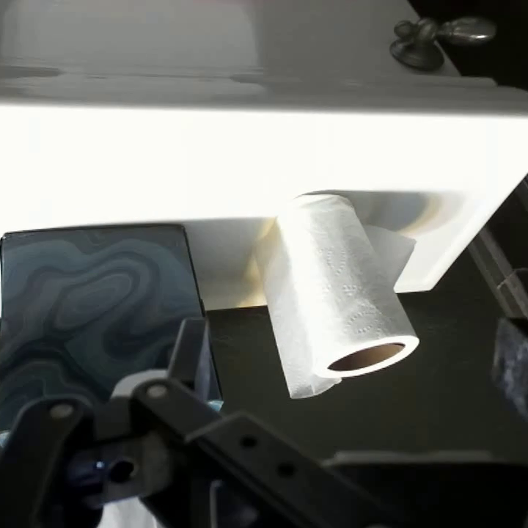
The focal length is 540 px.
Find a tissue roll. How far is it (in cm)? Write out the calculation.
Pixel: (342, 281)
Edge pixels: (336, 194), (344, 377)
Size in the image = sqrt((344 - 336)^2 + (377 - 194)^2) = 183 px
Physical size: about 12.1 cm
Distance = focal length * physical size / size in the image = 540 * 12.1 / 183 = 35.7 cm
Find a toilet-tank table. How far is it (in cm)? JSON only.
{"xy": [75, 166], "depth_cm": 30.0}
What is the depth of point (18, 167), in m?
0.291
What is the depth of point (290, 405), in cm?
44.5
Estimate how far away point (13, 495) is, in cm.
8.5
